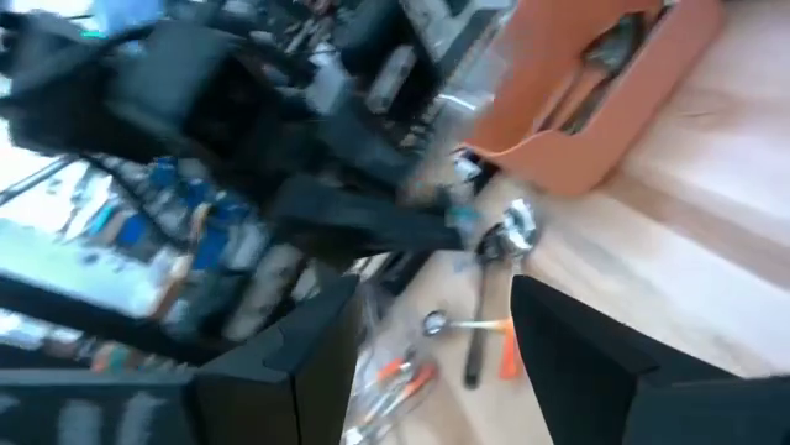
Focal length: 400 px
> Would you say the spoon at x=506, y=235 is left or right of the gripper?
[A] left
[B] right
[B]
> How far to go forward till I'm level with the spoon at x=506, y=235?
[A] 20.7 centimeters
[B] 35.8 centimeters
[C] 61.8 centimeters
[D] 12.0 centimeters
[B]
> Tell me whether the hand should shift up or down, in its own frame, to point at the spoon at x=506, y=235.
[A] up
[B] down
[B]
